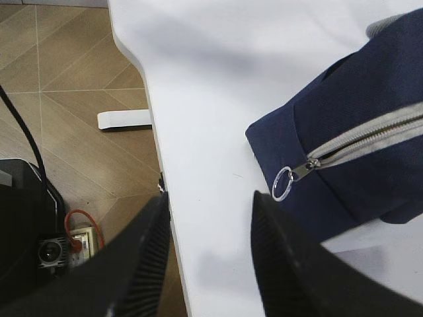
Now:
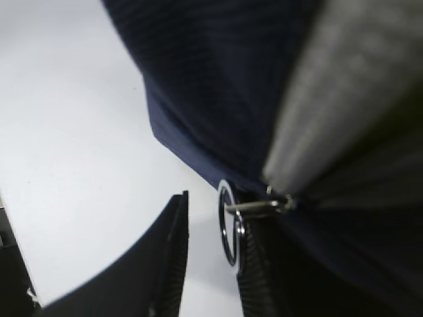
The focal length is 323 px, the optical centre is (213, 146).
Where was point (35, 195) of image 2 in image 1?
[172, 143]
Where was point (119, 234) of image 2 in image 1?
[208, 176]
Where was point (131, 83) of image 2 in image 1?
[229, 105]
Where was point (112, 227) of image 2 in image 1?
[206, 172]
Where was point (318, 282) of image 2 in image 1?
on the gripper
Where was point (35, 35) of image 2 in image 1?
[185, 62]
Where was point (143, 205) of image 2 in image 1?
[222, 167]
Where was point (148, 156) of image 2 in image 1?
[229, 145]
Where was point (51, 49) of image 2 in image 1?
[192, 72]
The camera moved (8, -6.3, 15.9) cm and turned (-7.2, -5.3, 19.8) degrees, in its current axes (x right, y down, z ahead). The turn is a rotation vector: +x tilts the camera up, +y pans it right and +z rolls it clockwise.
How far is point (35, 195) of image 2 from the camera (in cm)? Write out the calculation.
Match in image 1: (172, 143)
Lens distortion: small
With the camera's turn undone = (172, 143) rotated by (7.2, 5.3, -19.8) degrees = (196, 112)
Disparity in x = 196 - 35 = 161 px
Pixels from centre = 196 - 213 = -17 px
Depth = (focal length · move right - pixels from centre · move ahead) / disparity = (323 · 8 - (-17) · 15.9) / 161 = (2584 - (-270.3)) / 161 = 2854.3 / 161 = 17.7 cm
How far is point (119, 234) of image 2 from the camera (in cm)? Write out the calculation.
Match in image 1: (208, 176)
Lens distortion: small
With the camera's turn undone = (208, 176) rotated by (7.2, 5.3, -19.8) degrees = (241, 131)
Disparity in x = 241 - 119 = 122 px
Pixels from centre = 241 - 213 = 28 px
Depth = (focal length · move right - pixels from centre · move ahead) / disparity = (323 · 8 - 28 · 15.9) / 122 = (2584 - 445.2) / 122 = 2138.8 / 122 = 17.5 cm
